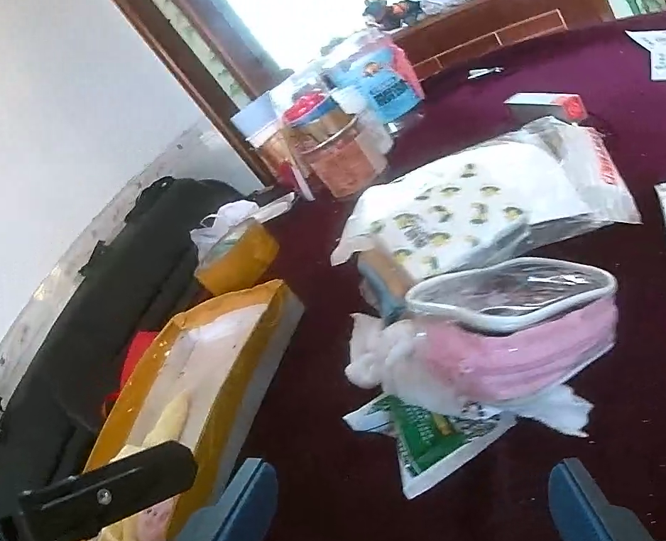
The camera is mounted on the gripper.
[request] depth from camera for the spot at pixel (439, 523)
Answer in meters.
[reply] roughly 0.168 m
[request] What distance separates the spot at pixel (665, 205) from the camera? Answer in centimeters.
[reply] roughly 21.3 cm
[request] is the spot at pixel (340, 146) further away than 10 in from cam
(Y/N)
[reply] Y
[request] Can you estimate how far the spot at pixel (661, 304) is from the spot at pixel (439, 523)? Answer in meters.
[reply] roughly 0.158 m
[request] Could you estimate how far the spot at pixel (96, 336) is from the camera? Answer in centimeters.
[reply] roughly 123.7 cm
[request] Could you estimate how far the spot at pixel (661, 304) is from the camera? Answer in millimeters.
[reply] roughly 177 mm
